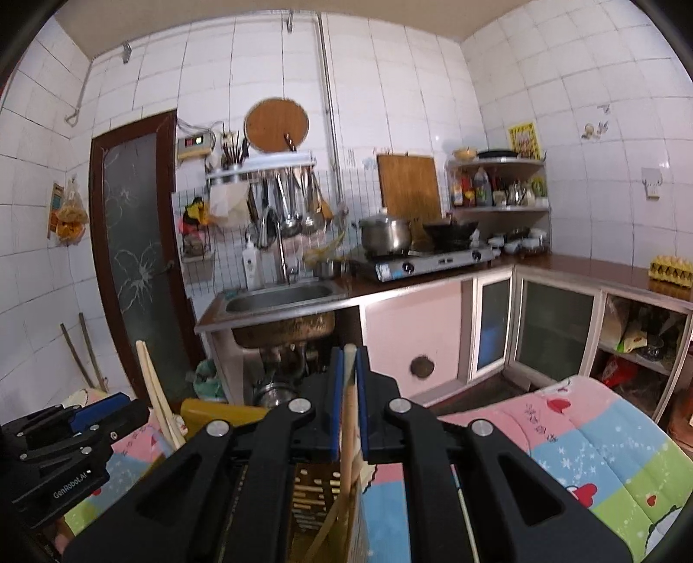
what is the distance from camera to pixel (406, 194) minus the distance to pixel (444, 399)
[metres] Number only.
0.28
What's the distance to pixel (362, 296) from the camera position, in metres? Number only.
0.99
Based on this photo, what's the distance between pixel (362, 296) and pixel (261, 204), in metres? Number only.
0.77
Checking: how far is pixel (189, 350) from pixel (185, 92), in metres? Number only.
1.58
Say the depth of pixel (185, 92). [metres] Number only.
1.07
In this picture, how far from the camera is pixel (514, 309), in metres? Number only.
1.29
